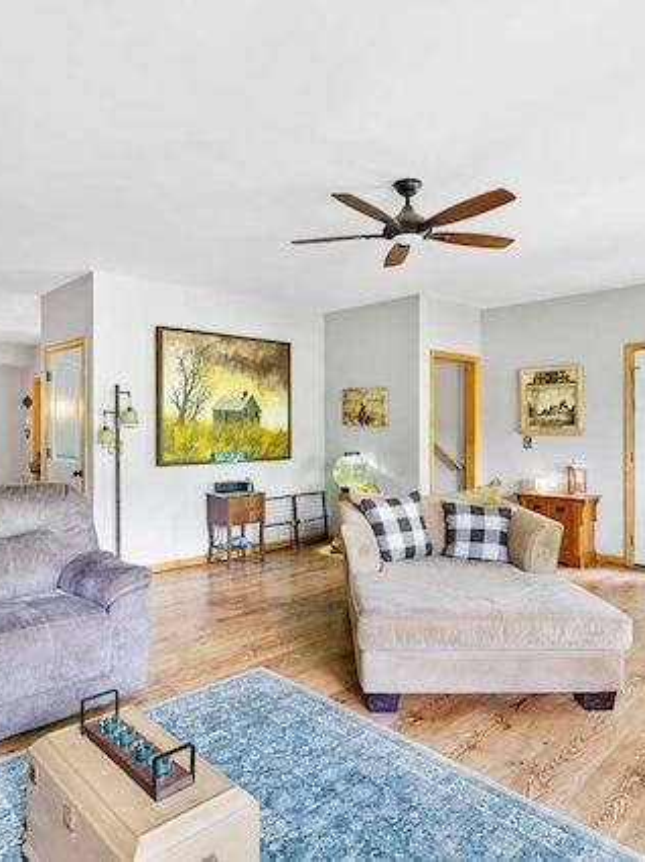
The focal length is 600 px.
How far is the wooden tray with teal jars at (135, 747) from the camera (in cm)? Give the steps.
Edge pixels: (88, 696), (188, 787)
True size: about 34.7 cm
Apparent size = sqrt((188 - 88)^2 + (787 - 696)^2) = 135 px
Distance from the camera = focal length * true size / apparent size = 600 * 34.7 / 135 = 154.2 cm
